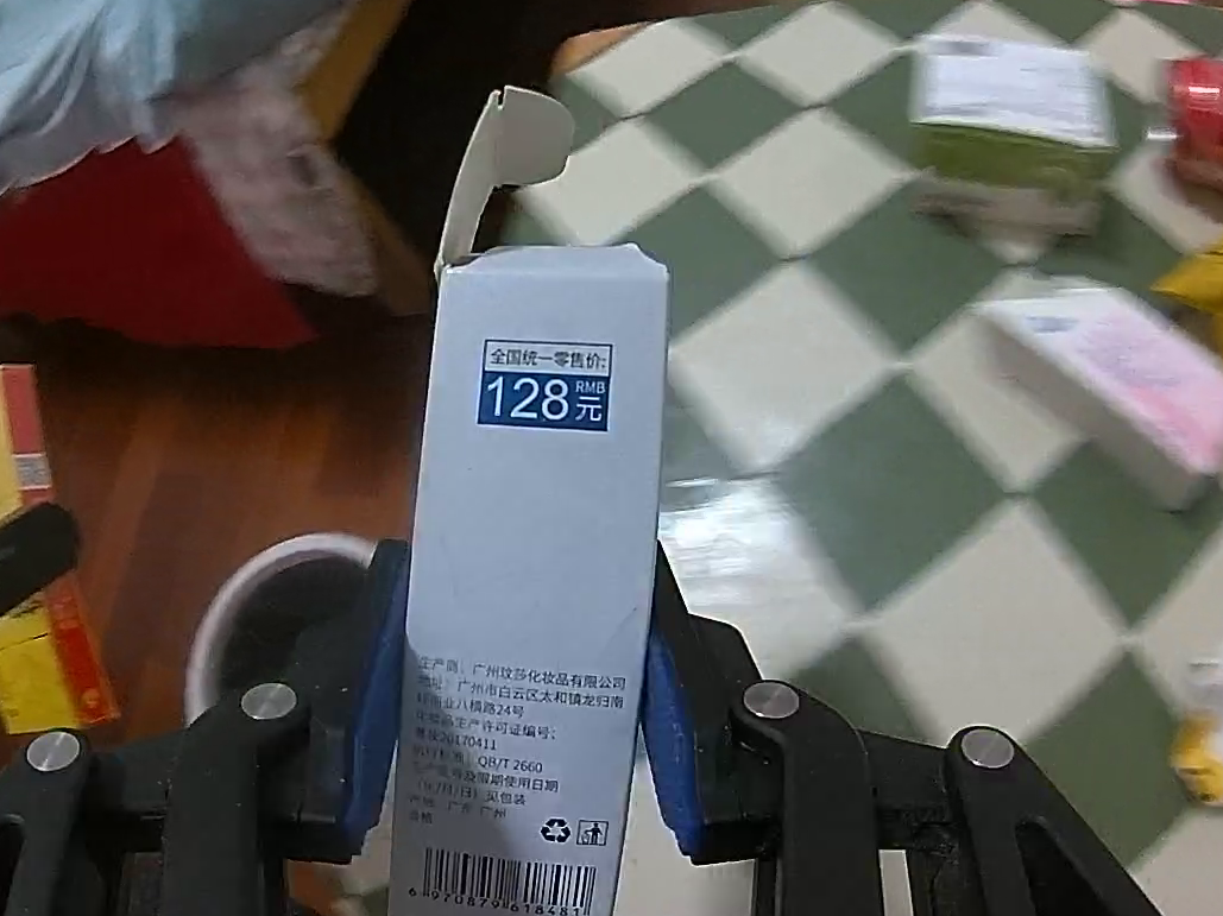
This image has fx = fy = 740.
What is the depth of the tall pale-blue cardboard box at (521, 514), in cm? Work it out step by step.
Physical size ≈ 3.4 cm
Opposite edges: (415, 505), (658, 527)
Size in pixels = sqrt((658 - 415)^2 + (527 - 505)^2) = 244 px
Depth = focal length * physical size / size in pixels = 740 * 3.4 / 244 = 10.3 cm
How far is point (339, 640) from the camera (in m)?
0.090
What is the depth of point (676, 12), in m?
1.173
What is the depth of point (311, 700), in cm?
7.9
